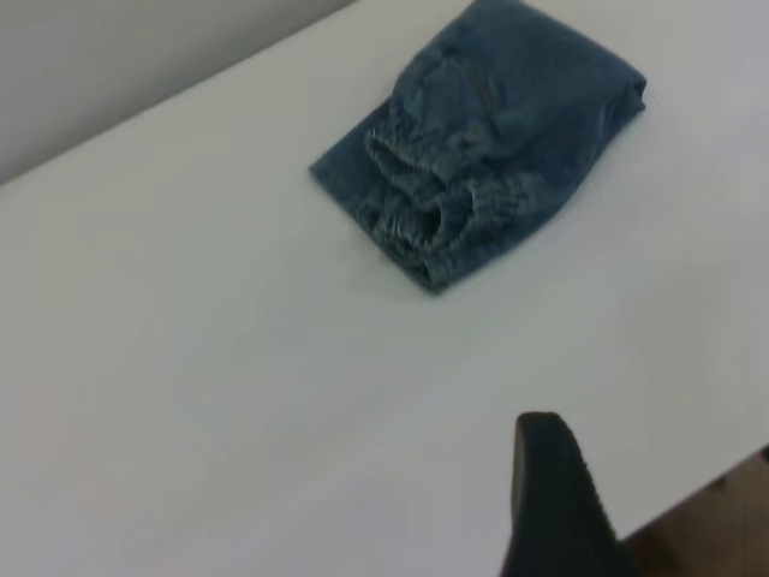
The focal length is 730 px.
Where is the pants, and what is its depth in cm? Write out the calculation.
Pixel: (492, 132)
Endpoints: (379, 247), (579, 33)
Size in pixels = √((579 - 379)² + (247 - 33)²) = 293 px
True size ≈ 26.4 cm
Distance from the camera = focal length × true size / size in pixels = 730 × 26.4 / 293 = 65.8 cm
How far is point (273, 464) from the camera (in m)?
0.534
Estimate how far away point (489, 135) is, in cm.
61.8
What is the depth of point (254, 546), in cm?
50.6
